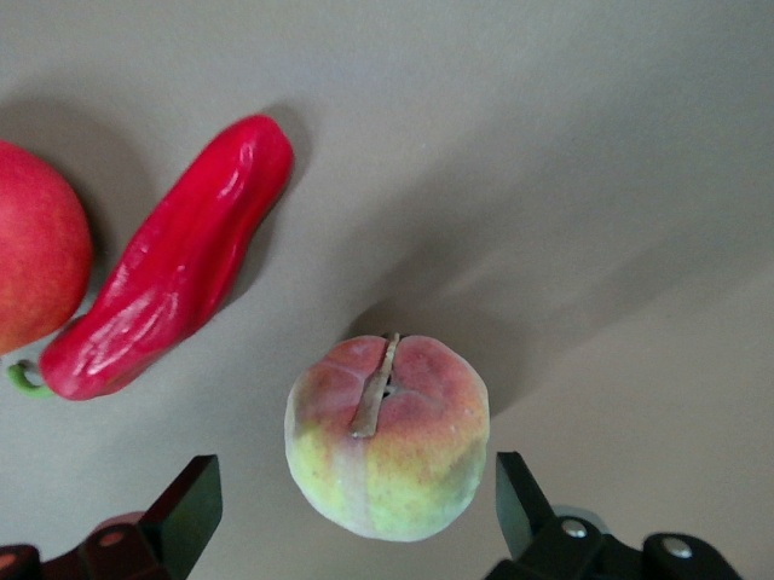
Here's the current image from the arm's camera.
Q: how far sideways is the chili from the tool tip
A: left 0.060 m
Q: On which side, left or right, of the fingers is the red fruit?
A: left
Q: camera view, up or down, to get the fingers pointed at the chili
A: up
